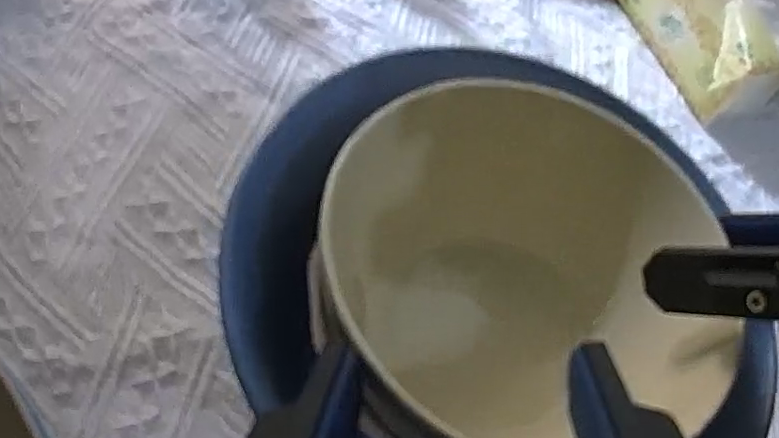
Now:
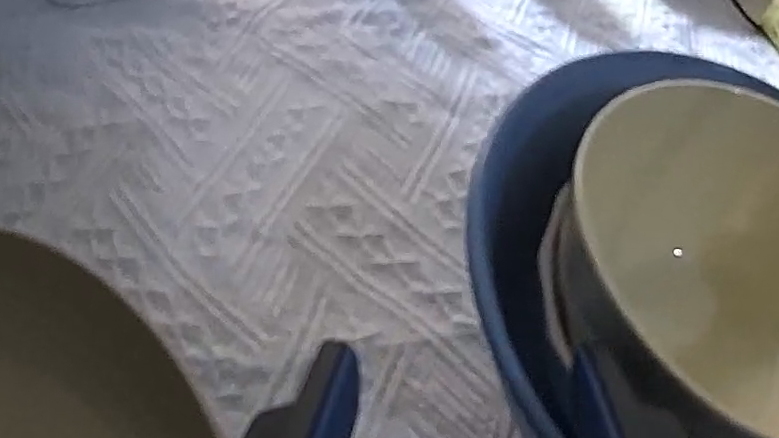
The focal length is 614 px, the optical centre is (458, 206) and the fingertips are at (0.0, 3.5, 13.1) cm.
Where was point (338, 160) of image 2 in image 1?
[157, 156]
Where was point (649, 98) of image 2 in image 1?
[416, 105]
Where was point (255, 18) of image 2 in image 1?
[88, 11]
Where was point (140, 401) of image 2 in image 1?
out of view
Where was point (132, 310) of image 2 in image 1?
out of view
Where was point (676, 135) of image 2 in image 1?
[449, 138]
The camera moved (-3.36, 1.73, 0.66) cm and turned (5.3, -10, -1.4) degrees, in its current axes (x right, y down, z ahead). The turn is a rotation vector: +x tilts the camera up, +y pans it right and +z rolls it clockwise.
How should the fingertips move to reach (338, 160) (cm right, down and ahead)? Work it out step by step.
In image 1: (157, 156)
Lens distortion: too large to triangulate
Estimated depth ≈ 24.3 cm
Right of the camera = (x - centre x) × depth / focal length = (338 - 458) × 24.3 / 614 = -4.7 cm
Down from the camera = (y - centre y) × depth / focal length = (160 - 206) × 24.3 / 614 = -1.8 cm
Offset = (right, down, depth) - fingertips = (-4.7, -1.8, 24.3) - (0.0, 3.5, 13.1) = (-4.7, -5.3, 11.2) cm
If I closed now, would that point be between the fingertips? no
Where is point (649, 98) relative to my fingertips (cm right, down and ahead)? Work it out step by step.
In image 1: (416, 105)
Lens distortion: too large to triangulate
Estimated depth ≈ 16.6 cm
Right of the camera ≈ 5.4 cm
Down from the camera ≈ -3.0 cm
Offset = (right, down, depth) - fingertips = (5.4, -3.0, 16.6) - (0.0, 3.5, 13.1) = (5.4, -6.5, 3.5) cm
If I closed now, would that point be between the fingertips? no
